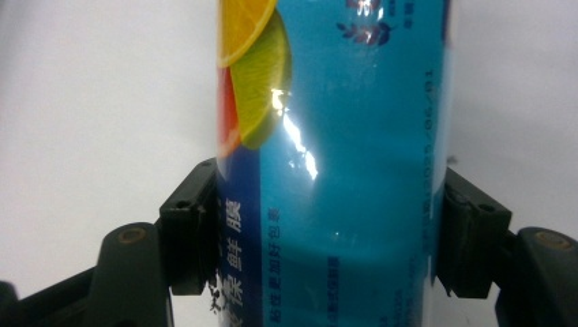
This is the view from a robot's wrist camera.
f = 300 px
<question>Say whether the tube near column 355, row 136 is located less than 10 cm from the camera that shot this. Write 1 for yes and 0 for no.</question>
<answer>1</answer>
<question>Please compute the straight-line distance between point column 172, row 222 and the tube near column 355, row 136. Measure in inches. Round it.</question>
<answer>2 in</answer>
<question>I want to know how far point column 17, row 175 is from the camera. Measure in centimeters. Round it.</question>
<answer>20 cm</answer>
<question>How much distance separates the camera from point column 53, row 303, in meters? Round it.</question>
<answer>0.06 m</answer>
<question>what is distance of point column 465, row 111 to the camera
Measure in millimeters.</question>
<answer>146 mm</answer>
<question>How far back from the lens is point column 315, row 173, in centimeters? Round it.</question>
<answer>6 cm</answer>
